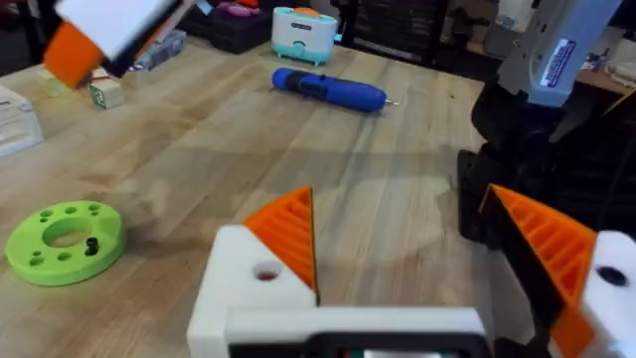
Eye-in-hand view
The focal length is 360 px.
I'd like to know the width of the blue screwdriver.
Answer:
Looks like 46 mm.
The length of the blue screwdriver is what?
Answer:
About 210 mm.
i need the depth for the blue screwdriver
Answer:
Its depth is about 629 mm.
